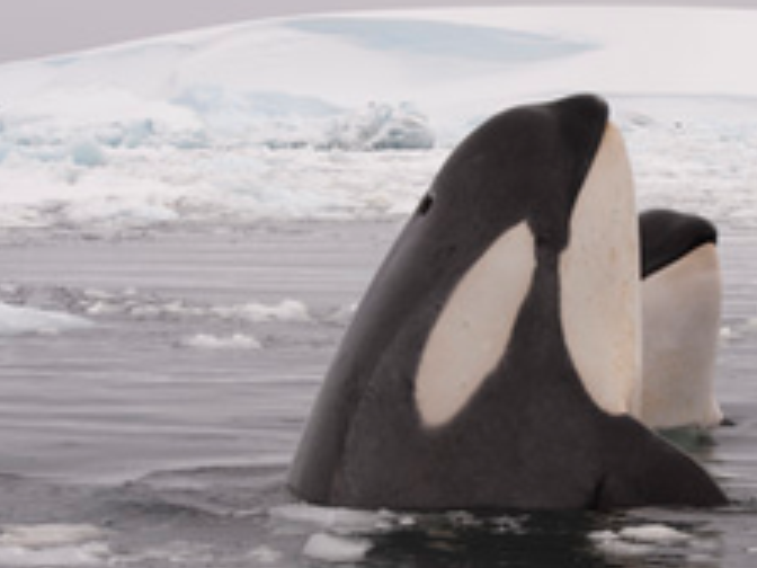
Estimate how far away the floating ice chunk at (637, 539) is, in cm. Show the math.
Endpoints: (591, 540), (696, 537)
Actual size ~ 35.4 cm
Size in pixels = sqrt((696 - 591)**2 + (540 - 537)**2) = 105 px
Focal length ~ 2180 px
Distance from the camera = focal length * actual size / size in pixels = 2180 * 35.4 / 105 = 735.0 cm
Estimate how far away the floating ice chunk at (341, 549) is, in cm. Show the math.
Endpoints: (304, 543), (367, 554)
Actual size ~ 20.7 cm
Size in pixels = sqrt((367 - 304)**2 + (554 - 543)**2) = 64 px
Distance from the camera = focal length * actual size / size in pixels = 2180 * 20.7 / 64 = 705.1 cm
